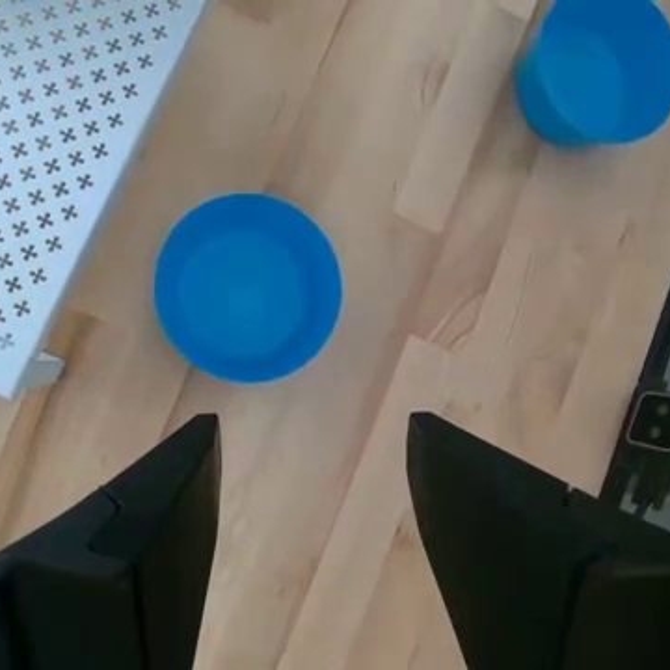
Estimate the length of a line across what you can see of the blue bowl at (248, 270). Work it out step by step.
True span ~ 12.1 cm
Edge pixels: (180, 221), (313, 354)
Span in the image = sqrt((313 - 180)**2 + (354 - 221)**2) = 188 px
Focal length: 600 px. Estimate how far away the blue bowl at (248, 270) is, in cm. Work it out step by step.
Depth = focal length * true span / span in the image = 600 * 12.1 / 188 = 38.6 cm
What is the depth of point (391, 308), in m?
0.447
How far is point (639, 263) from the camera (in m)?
0.487
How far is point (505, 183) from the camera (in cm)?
46.7
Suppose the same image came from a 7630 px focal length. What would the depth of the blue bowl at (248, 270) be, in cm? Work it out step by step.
Depth = focal length * true span / span in the image = 7630 * 12.1 / 188 = 491.1 cm
